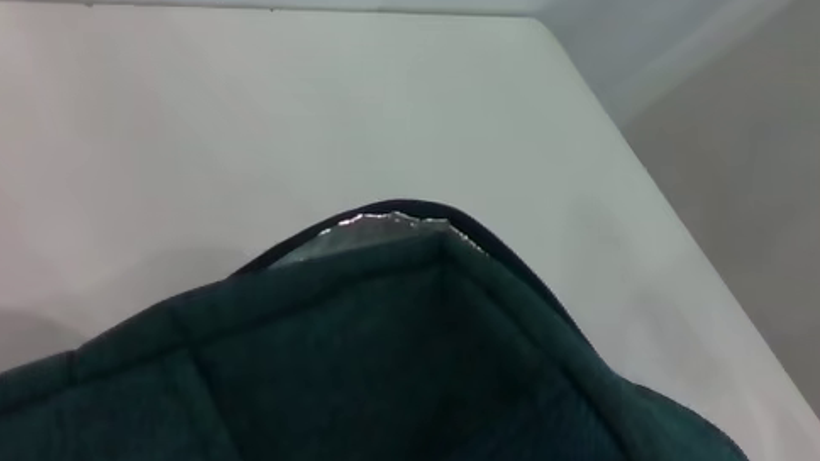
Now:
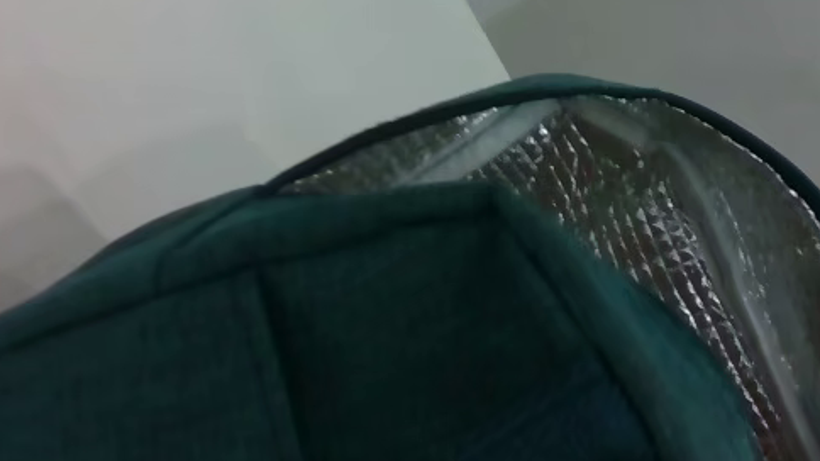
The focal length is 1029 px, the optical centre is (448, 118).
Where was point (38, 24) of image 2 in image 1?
[249, 214]
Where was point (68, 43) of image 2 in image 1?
[273, 225]
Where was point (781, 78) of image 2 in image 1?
out of view
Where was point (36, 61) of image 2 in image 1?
[250, 245]
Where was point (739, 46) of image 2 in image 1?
out of view
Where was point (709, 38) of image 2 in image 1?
out of view
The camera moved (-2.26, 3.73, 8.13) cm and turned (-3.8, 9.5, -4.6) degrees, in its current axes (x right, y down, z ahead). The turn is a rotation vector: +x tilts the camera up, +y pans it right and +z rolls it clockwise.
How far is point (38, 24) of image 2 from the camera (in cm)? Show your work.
Same point in image 1: (249, 214)
Lens distortion: small
Corrected for the turn = (249, 214) rotated by (3.8, -9.5, 4.6) degrees = (61, 124)
Parallax in y = 124 - 24 = 100 px
Pixels from centre = 124 - 118 = 6 px
Depth = (focal length * move down - pixels from centre * move ahead) / parallax = (1029 * 3.73 - 6 * 8.13) / 100 = (3838.17 - 48.78) / 100 = 3789.39 / 100 = 37.9 cm
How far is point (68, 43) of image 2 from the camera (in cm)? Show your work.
Same point in image 1: (273, 225)
Lens distortion: small
Corrected for the turn = (273, 225) rotated by (3.8, -9.5, 4.6) degrees = (86, 138)
Parallax in y = 138 - 43 = 95 px
Pixels from centre = 138 - 118 = 20 px
Depth = (focal length * move down - pixels from centre * move ahead) / parallax = (1029 * 3.73 - 20 * 8.13) / 95 = (3838.17 - 162.6) / 95 = 3675.57 / 95 = 38.7 cm
